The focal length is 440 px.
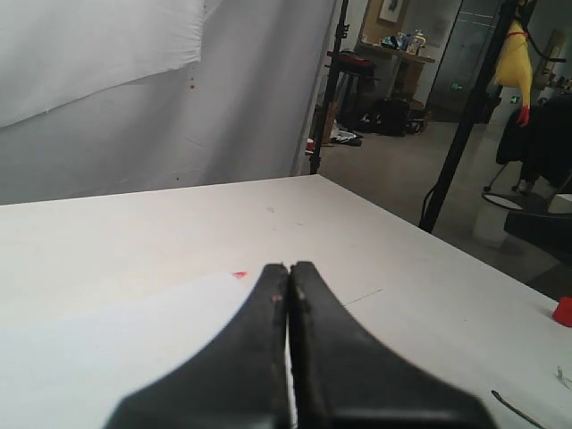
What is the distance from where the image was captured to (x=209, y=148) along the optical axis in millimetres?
1195

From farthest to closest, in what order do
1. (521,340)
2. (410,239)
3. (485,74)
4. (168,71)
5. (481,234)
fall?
(481,234) > (485,74) > (168,71) > (410,239) > (521,340)

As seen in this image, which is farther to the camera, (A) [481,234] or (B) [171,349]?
(A) [481,234]

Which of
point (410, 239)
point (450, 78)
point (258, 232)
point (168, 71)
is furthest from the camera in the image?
point (450, 78)

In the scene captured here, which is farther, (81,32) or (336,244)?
(81,32)

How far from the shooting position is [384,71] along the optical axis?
217.17 inches

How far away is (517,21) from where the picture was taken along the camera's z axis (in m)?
1.096

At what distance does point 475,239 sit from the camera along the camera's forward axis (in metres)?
3.040

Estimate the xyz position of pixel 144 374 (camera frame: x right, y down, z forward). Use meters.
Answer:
(-0.131, 0.168, 0.416)

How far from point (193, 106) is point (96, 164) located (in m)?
0.271

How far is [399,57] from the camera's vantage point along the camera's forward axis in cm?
546.5

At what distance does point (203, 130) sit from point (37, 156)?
15.44 inches

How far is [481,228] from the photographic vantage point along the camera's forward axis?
3.071 metres

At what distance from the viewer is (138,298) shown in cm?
51.8

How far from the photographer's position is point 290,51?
4.062 feet

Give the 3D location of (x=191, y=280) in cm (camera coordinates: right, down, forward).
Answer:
(-12.0, 11.2, 57.5)

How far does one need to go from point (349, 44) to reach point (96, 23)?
4726 millimetres

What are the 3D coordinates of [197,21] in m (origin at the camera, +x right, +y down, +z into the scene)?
(-0.200, -0.398, 1.020)

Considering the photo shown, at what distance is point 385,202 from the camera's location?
11.105ft

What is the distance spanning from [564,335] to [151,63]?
93.1 cm

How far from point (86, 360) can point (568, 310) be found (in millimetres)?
667

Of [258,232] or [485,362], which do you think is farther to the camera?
[258,232]

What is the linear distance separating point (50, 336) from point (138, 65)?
69.4 centimetres
